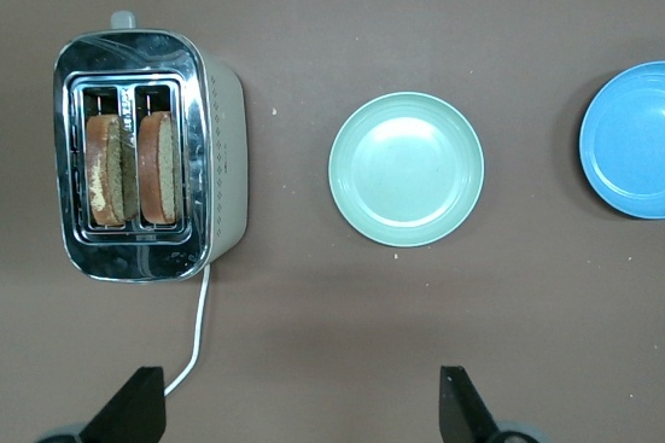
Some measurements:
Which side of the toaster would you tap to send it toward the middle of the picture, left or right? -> left
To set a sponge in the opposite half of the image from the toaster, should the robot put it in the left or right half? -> right
